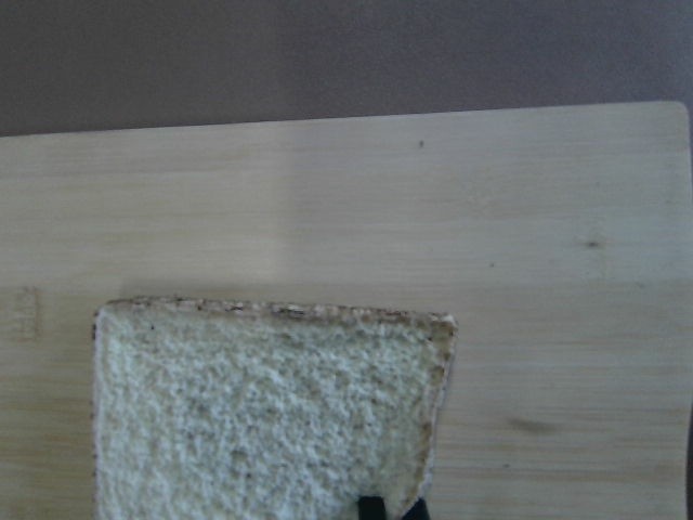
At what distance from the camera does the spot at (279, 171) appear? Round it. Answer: 17 centimeters
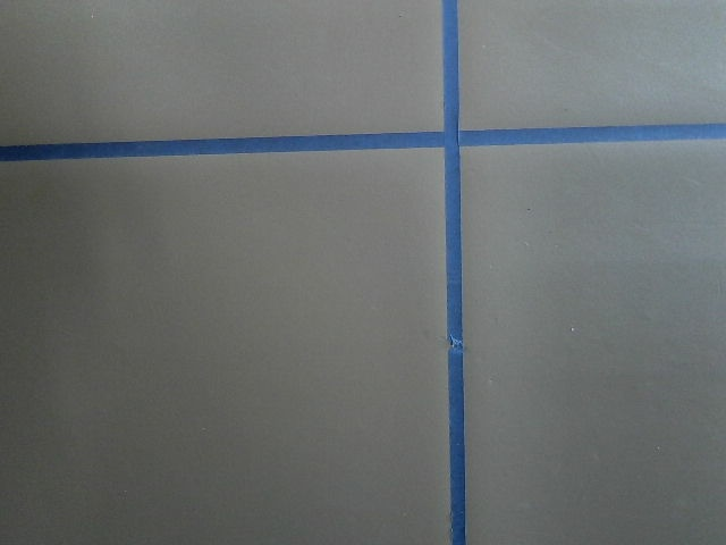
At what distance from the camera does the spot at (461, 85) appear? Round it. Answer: 34 centimeters
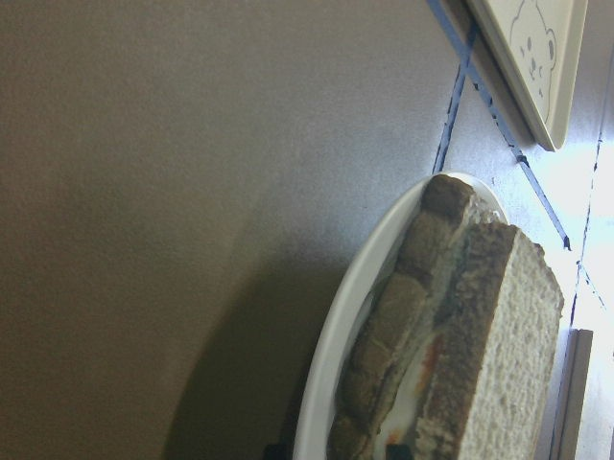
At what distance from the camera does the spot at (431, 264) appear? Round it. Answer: 16 centimeters
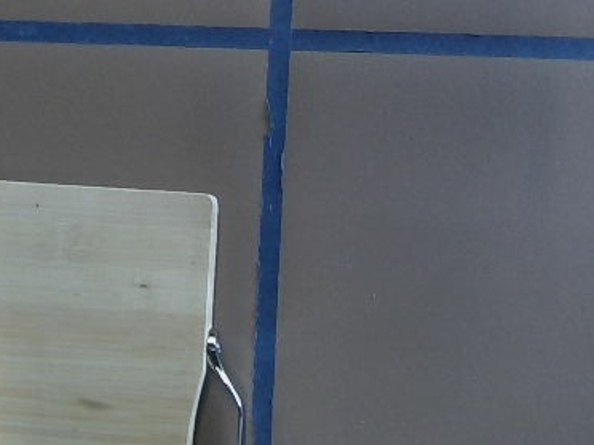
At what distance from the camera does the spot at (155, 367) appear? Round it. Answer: 34 centimeters
